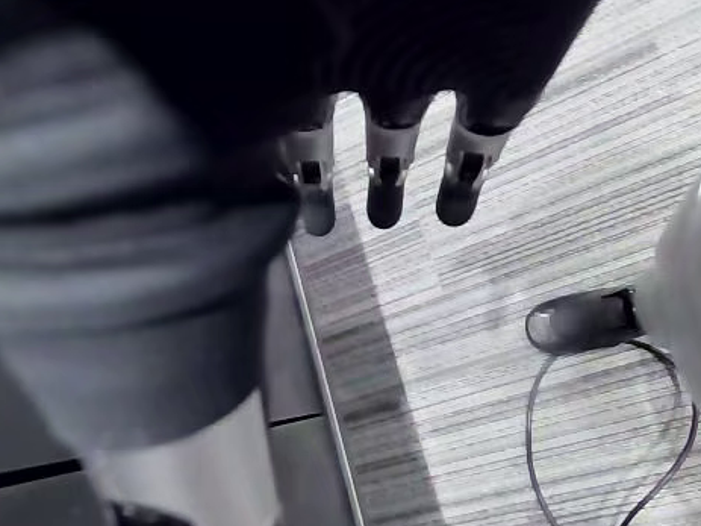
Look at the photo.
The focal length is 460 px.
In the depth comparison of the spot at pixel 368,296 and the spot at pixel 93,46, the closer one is the spot at pixel 93,46.
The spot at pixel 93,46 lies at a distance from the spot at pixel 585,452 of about 58.3cm.
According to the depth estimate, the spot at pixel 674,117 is 49.5cm from the camera.
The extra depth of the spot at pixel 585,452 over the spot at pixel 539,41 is 42.7cm.
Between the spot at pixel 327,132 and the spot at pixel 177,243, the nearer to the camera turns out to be the spot at pixel 177,243.
